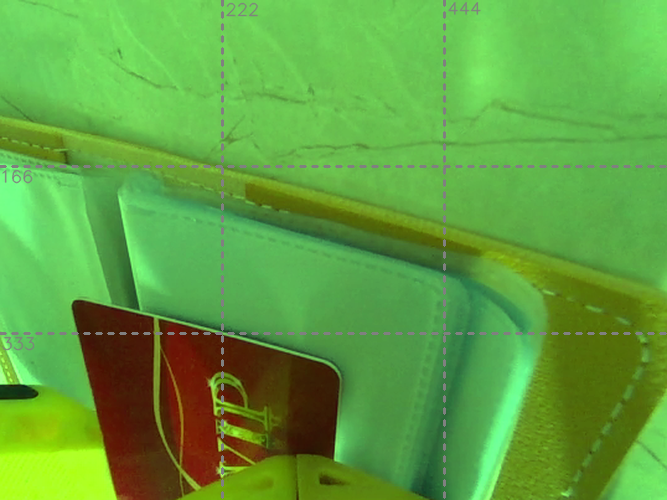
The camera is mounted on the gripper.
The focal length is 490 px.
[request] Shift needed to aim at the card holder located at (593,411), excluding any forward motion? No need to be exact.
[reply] 37 mm to the right and 33 mm up to line up with the card holder located at (593,411).
